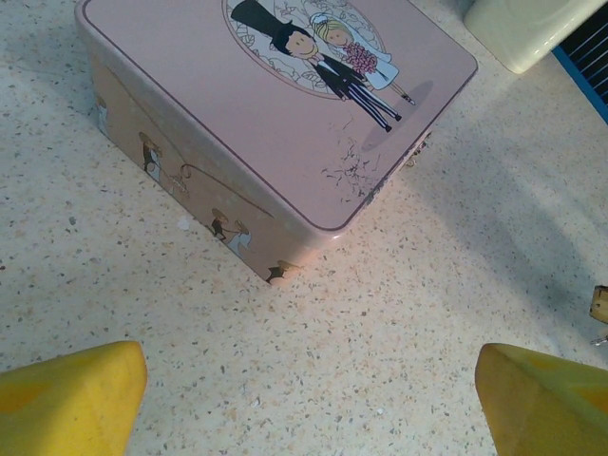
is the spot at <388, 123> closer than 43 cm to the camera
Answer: Yep
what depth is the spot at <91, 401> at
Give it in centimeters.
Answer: 7.3
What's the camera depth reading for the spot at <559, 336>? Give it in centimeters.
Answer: 32.3
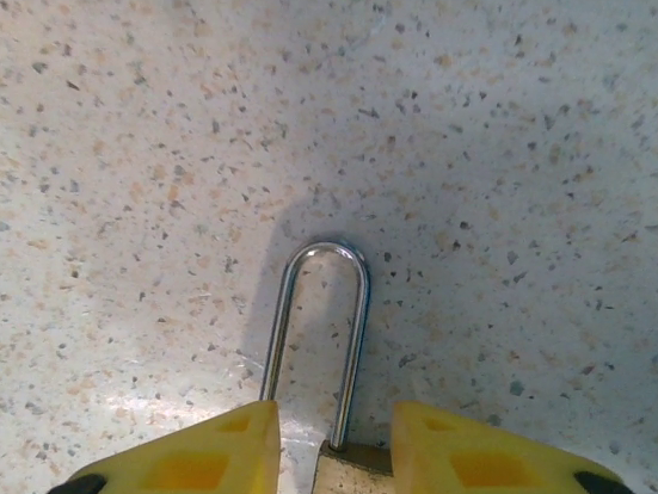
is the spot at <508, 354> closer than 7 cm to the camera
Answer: Nope
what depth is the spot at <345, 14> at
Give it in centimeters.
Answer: 12.2
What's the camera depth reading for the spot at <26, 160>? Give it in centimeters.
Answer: 13.7
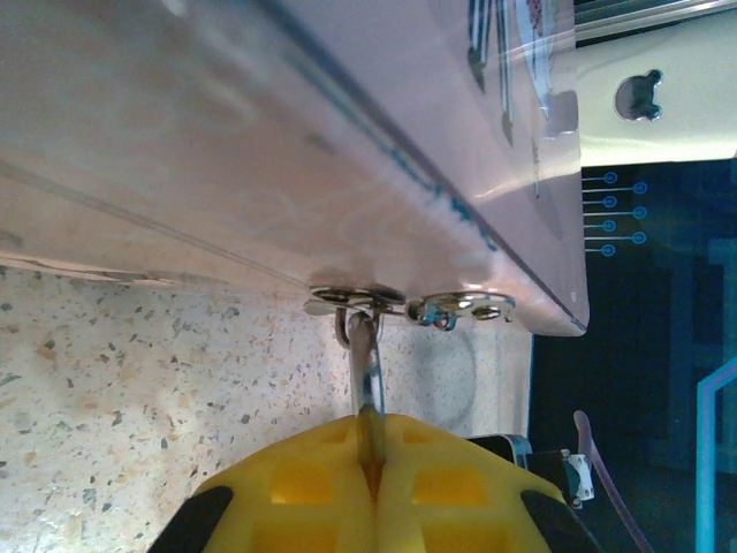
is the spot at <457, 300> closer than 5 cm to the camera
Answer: Nope
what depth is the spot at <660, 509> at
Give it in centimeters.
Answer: 57.8
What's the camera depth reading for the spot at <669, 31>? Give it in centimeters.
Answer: 41.5
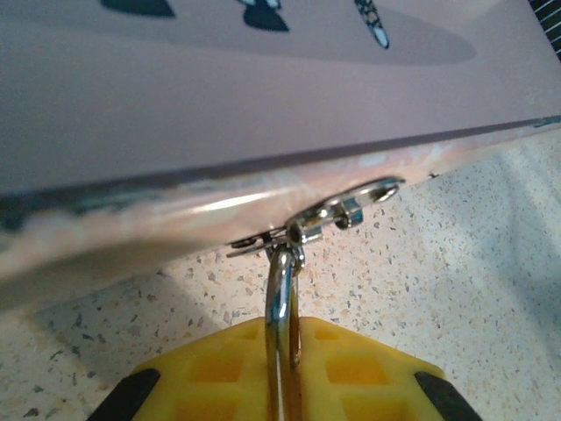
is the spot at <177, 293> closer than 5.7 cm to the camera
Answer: Nope
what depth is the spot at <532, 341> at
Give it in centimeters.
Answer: 22.0
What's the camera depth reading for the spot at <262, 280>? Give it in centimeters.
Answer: 12.5
